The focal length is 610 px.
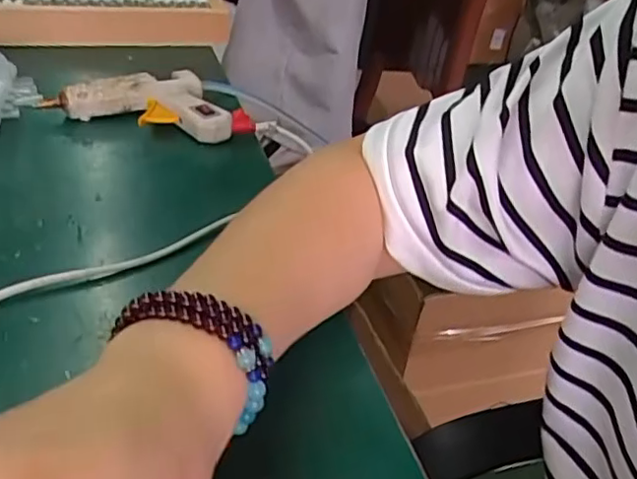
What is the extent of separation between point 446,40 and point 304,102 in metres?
0.296

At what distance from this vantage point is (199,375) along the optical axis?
0.185 meters

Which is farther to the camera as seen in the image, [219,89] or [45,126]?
[219,89]

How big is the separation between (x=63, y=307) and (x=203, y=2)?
1.580ft

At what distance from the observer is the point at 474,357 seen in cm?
97.2

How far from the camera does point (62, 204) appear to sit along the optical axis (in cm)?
39.0

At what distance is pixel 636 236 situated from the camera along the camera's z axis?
244 mm

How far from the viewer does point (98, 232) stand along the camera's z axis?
1.244 feet

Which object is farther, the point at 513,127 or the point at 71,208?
the point at 71,208

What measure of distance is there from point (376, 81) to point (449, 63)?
1.122ft

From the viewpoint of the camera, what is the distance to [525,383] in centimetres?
99.5

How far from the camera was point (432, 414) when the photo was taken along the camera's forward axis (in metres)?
0.977

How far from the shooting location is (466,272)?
12.43 inches

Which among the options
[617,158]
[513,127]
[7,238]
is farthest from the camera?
[7,238]

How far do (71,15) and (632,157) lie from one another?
0.582m

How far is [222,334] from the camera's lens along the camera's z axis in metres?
0.200

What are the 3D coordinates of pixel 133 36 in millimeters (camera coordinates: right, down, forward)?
(-203, -222, 660)

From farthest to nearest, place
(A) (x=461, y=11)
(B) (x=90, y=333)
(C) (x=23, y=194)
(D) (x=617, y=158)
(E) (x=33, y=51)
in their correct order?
(A) (x=461, y=11) > (E) (x=33, y=51) > (C) (x=23, y=194) > (B) (x=90, y=333) > (D) (x=617, y=158)

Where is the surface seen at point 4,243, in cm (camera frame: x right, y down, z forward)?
(-18.6, 0.3, 35.6)

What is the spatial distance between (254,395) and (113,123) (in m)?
0.373

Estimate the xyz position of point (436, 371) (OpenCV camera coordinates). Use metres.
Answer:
(0.186, 0.207, 0.964)

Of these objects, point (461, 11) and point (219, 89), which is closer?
point (219, 89)

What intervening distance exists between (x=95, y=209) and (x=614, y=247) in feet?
0.999
